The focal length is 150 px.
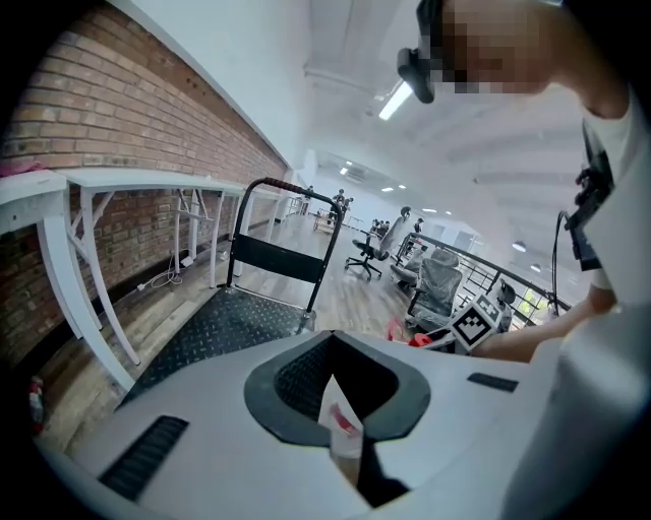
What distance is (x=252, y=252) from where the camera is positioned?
2.393 ft

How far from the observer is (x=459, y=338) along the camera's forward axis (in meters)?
0.203

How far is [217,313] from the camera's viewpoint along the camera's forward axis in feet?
2.058

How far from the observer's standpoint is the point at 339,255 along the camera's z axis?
2878 mm

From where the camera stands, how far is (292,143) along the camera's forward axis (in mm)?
2507

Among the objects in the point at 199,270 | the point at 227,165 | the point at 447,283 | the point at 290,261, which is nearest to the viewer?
the point at 290,261

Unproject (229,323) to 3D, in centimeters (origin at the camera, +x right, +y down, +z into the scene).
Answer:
(-46.3, 30.4, 61.0)

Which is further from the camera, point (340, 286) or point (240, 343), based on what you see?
point (340, 286)

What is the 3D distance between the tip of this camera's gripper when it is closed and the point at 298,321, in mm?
773

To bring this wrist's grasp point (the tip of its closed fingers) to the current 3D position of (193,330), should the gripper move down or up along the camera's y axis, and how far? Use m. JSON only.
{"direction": "down", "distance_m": 0.254}

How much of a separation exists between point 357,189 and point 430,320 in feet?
15.844

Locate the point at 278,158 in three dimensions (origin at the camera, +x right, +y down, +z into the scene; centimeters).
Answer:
(-97.1, -192.3, 256.3)

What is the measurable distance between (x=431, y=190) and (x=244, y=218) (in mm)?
4530

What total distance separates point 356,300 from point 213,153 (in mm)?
1981

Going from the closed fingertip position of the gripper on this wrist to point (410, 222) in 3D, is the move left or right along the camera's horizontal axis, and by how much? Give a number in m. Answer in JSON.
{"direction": "right", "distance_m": 1.173}

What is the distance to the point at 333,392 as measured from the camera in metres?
0.631

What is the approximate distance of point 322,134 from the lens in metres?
3.120

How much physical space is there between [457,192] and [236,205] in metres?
5.383

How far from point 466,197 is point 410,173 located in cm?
207.5

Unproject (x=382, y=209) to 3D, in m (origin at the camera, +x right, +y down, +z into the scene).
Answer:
(1.867, -1.689, 4.979)

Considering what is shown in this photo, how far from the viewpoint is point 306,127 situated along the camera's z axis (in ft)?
9.336

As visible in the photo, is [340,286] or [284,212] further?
[284,212]

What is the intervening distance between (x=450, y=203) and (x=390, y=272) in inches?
118.19

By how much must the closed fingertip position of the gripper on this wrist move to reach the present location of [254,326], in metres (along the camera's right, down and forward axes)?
(-0.363, 0.275, 0.550)

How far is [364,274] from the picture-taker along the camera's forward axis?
93.30 inches

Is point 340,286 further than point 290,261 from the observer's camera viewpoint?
Yes

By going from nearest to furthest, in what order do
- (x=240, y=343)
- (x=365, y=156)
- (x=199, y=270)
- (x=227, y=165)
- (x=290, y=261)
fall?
(x=240, y=343)
(x=290, y=261)
(x=199, y=270)
(x=227, y=165)
(x=365, y=156)
